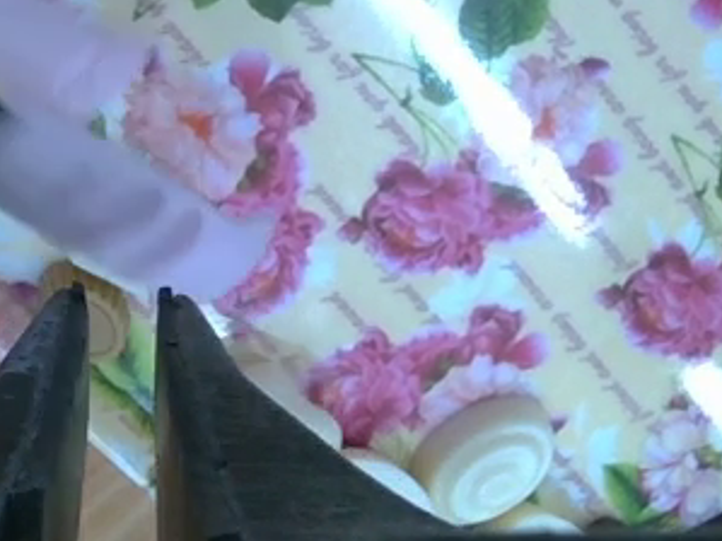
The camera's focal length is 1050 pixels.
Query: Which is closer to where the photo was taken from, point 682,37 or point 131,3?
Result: It's point 131,3.
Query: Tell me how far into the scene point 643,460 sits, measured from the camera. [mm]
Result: It's about 304 mm away.
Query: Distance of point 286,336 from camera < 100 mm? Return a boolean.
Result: false
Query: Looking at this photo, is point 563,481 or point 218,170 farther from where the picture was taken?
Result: Point 563,481, I'd say.
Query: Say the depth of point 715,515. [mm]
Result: Approximately 317 mm.
